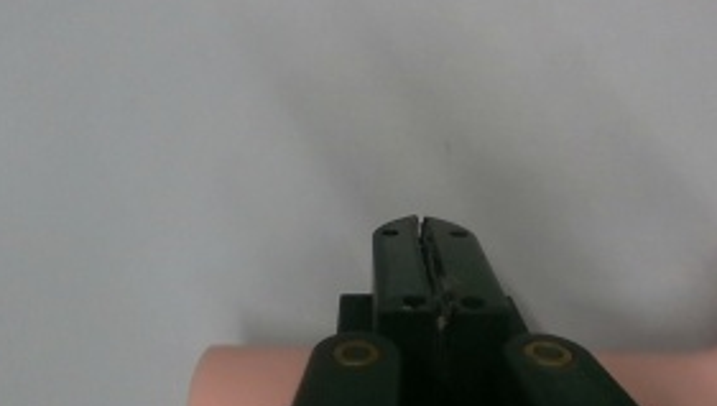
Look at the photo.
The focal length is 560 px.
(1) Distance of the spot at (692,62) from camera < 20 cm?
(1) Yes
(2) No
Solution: 1
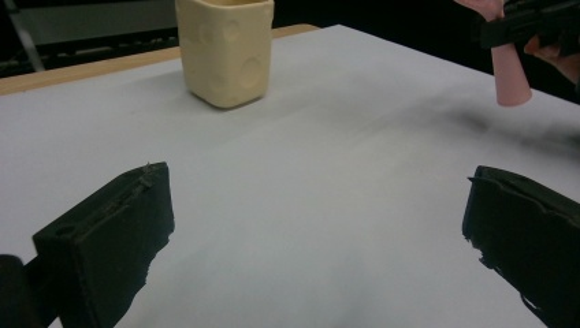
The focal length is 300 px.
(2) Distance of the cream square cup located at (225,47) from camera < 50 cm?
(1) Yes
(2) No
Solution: 1
